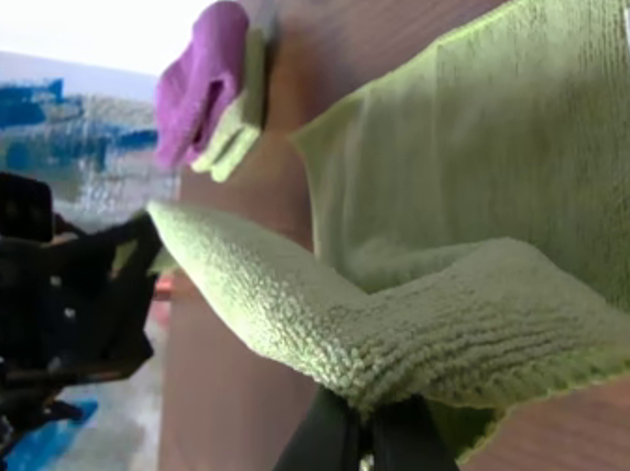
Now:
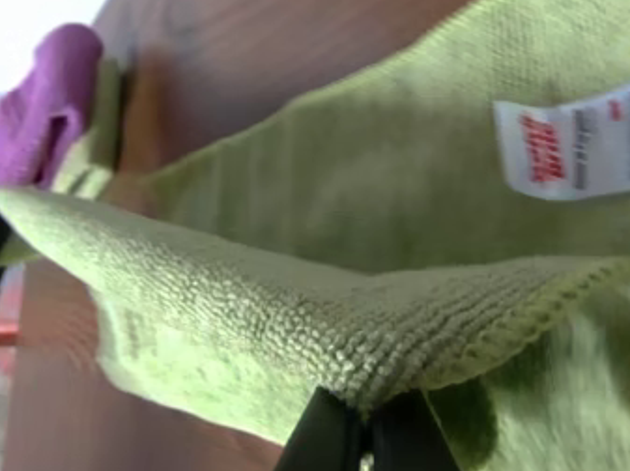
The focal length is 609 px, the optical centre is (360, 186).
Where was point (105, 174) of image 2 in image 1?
[254, 133]
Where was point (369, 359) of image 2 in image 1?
moved
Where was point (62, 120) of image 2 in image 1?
[219, 84]
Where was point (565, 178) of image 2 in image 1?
out of view
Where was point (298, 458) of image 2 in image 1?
on the gripper
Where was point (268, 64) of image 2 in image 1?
[409, 14]
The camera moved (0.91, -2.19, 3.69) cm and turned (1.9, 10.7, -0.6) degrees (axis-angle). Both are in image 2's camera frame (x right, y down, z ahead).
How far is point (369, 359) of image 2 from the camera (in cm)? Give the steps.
Same point in image 1: it moved, so can't triangulate
Estimated depth ~ 8.6 cm
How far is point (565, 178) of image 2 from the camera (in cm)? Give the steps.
Same point in image 1: out of view, so can't triangulate
Estimated depth ~ 12.8 cm
